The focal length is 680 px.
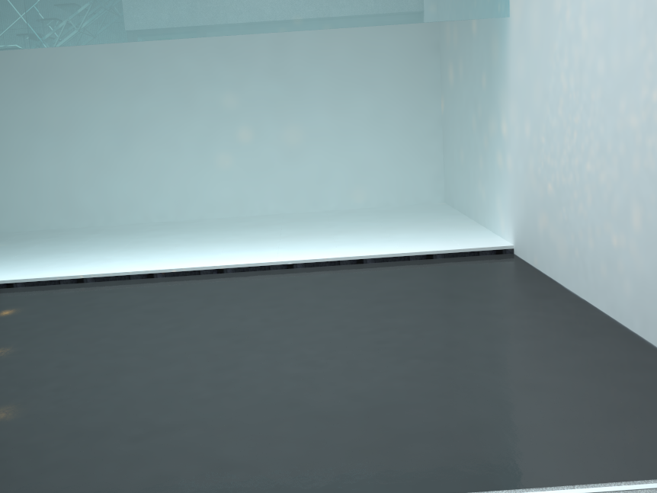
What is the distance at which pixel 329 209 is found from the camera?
23.2 feet

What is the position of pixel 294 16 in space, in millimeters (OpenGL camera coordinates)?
(-228, 1545, -4482)

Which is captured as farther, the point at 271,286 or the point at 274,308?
the point at 271,286

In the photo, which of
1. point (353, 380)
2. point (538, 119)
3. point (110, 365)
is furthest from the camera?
point (538, 119)

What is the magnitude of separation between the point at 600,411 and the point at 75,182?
231 inches

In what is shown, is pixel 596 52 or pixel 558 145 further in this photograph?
pixel 558 145

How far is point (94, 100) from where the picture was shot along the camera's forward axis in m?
6.74

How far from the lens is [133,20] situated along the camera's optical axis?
4440 millimetres

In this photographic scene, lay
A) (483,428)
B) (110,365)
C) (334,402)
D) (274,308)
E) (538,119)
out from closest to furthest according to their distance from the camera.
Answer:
(483,428) → (334,402) → (110,365) → (274,308) → (538,119)

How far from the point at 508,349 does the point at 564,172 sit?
129 centimetres

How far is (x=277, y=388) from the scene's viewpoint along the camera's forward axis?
2742 millimetres

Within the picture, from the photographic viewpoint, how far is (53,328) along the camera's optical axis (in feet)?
12.3

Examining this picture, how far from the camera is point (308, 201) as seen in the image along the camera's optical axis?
7.04m

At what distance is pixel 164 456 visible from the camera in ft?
7.38

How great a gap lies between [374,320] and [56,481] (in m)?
1.82

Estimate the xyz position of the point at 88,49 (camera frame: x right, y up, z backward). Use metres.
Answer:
(-2.40, 1.97, -6.64)

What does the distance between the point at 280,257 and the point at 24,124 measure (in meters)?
3.55

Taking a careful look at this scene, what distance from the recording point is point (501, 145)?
4.97m

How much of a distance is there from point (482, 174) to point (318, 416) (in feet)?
11.6

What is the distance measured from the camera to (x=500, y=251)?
4.86 metres

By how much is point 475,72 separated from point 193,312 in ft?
10.2

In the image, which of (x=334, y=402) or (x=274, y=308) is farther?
(x=274, y=308)

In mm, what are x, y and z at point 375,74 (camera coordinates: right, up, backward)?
(475, 1747, -6815)
